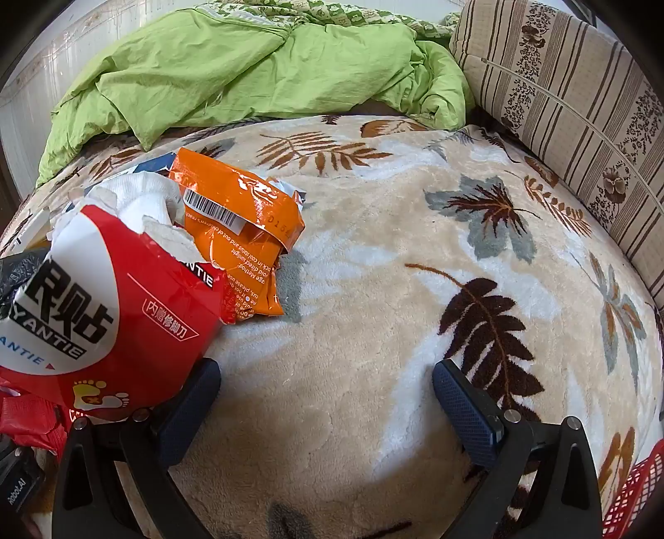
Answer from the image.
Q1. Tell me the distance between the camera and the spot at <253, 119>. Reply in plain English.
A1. Seen from the camera, the spot at <253, 119> lies at a depth of 0.370 meters.

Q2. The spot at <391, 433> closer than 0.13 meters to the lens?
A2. Yes.

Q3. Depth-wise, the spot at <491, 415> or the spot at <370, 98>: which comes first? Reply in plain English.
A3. Weighing the spot at <491, 415> against the spot at <370, 98> for camera distance, the nearer is the spot at <491, 415>.

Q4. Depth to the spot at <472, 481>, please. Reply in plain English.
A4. The depth of the spot at <472, 481> is 0.068 meters.

